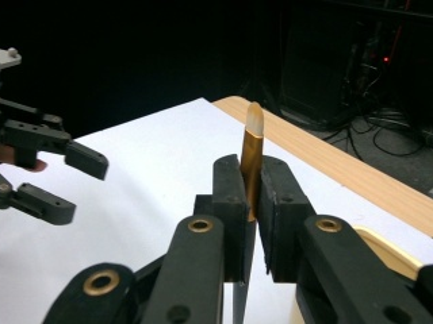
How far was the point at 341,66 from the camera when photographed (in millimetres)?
1509

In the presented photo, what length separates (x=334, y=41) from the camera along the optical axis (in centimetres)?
145.3

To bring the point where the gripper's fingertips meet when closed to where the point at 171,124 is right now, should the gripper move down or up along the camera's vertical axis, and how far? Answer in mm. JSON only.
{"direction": "up", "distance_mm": 84}

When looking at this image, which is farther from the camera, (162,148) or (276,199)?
(162,148)

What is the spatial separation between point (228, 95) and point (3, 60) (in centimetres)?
160.0

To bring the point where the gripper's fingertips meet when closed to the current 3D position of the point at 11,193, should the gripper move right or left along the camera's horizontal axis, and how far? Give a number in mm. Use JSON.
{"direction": "left", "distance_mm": 151}

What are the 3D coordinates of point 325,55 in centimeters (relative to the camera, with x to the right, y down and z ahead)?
(56.7, -55.3, 151.2)

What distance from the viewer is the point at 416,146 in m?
1.60

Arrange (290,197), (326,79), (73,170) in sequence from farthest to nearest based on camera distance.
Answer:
1. (326,79)
2. (73,170)
3. (290,197)

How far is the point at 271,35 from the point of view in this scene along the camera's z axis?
152.2cm

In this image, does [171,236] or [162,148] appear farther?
[162,148]

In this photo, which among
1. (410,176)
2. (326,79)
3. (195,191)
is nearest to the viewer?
(195,191)

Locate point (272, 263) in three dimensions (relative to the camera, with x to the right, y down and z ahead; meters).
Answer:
(0.016, 0.028, 0.081)

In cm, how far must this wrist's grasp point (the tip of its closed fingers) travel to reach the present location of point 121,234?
32.6

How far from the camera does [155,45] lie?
4.395 ft

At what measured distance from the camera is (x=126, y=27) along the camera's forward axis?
121.7 cm

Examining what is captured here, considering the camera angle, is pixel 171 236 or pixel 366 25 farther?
pixel 366 25

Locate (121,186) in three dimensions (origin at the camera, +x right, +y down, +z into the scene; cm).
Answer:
(-15.1, 4.0, 47.0)

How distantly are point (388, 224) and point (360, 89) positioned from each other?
1733 mm

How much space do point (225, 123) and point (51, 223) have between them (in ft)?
1.43

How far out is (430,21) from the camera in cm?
87.2

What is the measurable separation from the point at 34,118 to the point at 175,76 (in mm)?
1294

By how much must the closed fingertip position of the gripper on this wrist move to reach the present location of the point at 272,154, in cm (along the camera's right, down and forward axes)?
(8.8, -1.9, 40.6)

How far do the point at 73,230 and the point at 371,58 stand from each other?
198.7 cm

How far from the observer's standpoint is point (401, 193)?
45.4cm

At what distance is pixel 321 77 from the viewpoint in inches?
62.44

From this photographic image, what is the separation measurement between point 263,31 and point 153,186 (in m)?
1.28
